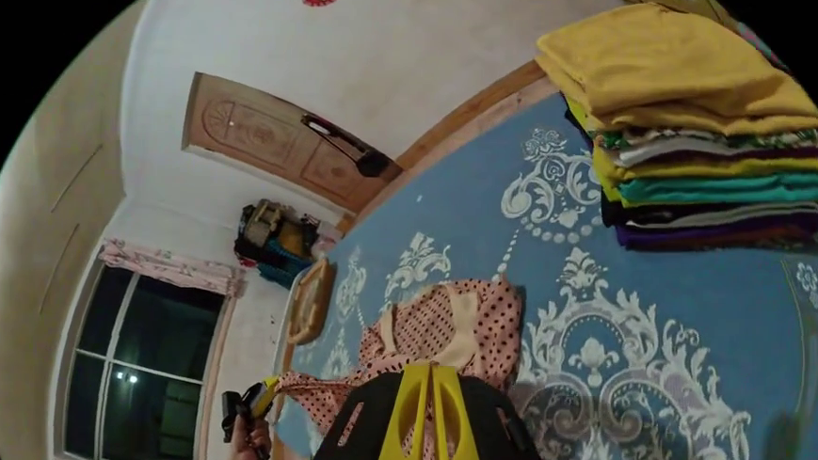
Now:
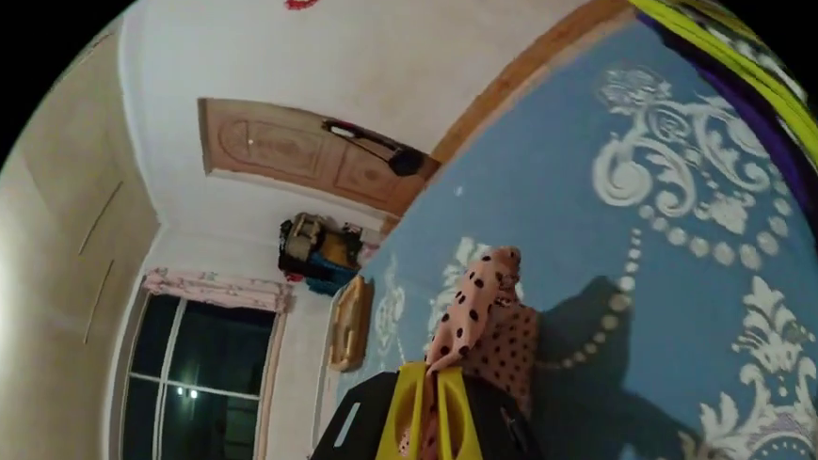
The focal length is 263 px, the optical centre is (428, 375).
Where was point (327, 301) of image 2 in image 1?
[277, 287]
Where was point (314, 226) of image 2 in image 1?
[275, 213]
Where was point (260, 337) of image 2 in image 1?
[203, 321]
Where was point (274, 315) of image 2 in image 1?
[224, 298]
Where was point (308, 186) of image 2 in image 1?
[275, 175]
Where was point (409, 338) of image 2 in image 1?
[367, 306]
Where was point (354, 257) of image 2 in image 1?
[309, 247]
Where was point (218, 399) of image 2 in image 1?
[158, 384]
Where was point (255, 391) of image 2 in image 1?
[197, 376]
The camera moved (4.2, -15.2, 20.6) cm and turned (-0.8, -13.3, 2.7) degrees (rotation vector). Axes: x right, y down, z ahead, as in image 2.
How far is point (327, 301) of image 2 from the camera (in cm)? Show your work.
In image 1: (277, 287)
Lens distortion: too large to triangulate
Depth ≈ 353.9 cm
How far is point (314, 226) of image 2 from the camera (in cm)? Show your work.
In image 1: (275, 213)
Lens distortion: too large to triangulate
Depth ≈ 278.0 cm
